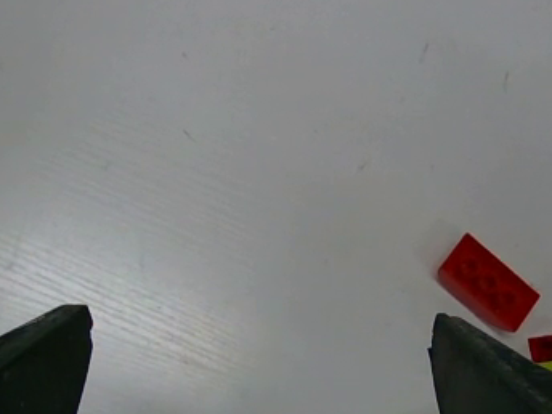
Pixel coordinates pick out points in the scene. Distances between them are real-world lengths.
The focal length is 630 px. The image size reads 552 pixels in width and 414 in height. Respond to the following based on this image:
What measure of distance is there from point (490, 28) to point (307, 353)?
0.275m

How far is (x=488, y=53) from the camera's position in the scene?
1.523 feet

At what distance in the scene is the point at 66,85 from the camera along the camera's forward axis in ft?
1.336

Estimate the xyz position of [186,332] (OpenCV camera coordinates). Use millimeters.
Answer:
(-54, 76, 377)

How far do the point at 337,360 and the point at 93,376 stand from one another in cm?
14.7

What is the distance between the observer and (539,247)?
429mm

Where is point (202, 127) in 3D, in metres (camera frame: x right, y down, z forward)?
(-0.047, -0.051, 0.414)

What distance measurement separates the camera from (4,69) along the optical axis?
40.4 centimetres

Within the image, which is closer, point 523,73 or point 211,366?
point 211,366

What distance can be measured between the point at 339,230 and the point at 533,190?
145 millimetres

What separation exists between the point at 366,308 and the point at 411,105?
147 mm

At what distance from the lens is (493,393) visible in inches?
4.02

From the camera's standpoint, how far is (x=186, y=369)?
0.371m

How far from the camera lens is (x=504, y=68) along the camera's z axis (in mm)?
463

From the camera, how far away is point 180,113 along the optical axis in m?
0.414

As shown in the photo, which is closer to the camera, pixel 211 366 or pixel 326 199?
pixel 211 366

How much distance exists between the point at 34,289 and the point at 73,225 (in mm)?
44

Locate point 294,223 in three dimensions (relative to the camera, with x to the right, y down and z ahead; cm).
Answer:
(1.2, 1.1, 40.6)

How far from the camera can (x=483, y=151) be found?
1.450 feet

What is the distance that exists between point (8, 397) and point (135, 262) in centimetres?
28.1

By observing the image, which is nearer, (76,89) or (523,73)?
(76,89)

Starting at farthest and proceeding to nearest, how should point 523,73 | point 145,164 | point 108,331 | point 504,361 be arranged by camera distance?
point 523,73, point 145,164, point 108,331, point 504,361

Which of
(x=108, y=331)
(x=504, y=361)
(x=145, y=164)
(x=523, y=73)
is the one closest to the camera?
(x=504, y=361)
